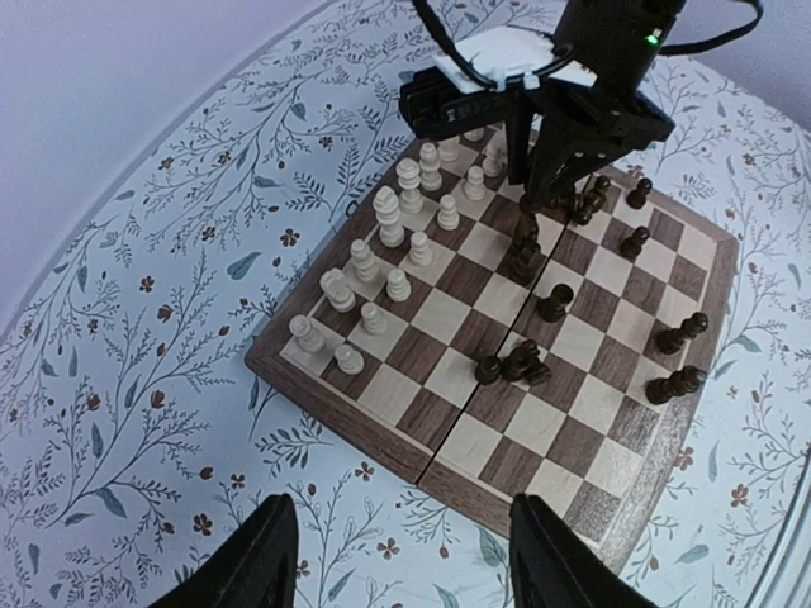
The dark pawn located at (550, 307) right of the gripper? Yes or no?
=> Yes
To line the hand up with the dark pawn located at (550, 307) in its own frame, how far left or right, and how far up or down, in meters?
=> 0.092 right, 0.030 down
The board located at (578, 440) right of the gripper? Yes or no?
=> Yes
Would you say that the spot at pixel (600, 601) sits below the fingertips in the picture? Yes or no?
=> Yes
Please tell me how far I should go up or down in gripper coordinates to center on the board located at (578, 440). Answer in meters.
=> 0.096 down
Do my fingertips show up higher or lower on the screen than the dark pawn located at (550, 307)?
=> Lower
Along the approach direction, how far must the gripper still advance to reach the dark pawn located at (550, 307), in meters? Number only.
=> 0.171
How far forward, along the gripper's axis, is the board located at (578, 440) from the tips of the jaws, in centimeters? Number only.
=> 11.9
